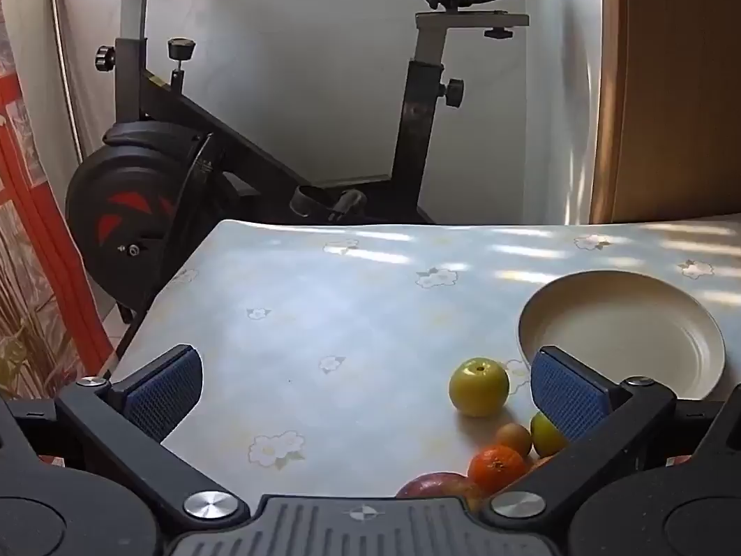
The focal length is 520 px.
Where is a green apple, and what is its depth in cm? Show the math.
Location: (480, 383)
Edges: (448, 387), (509, 387)
Size in pixels = 509 - 448 = 61 px
Actual size ≈ 4.6 cm
Distance = focal length × actual size / size in pixels = 520 × 4.6 / 61 = 39.2 cm
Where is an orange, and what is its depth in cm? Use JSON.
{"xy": [496, 465], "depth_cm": 31.9}
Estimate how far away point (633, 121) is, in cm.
59.1
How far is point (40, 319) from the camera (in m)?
0.721
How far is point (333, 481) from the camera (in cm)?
34.9
